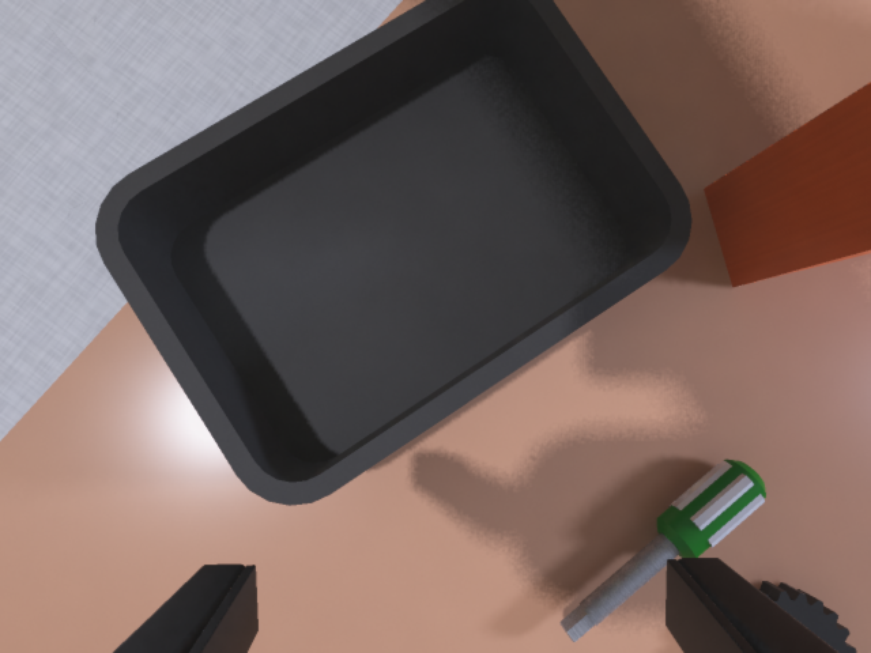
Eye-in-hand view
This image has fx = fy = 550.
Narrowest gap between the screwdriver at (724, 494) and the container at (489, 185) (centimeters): 7.5
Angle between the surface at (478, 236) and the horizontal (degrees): 0
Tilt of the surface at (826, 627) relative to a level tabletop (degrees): 0
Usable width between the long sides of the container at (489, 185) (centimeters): 10.4
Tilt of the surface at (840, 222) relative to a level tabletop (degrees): 90
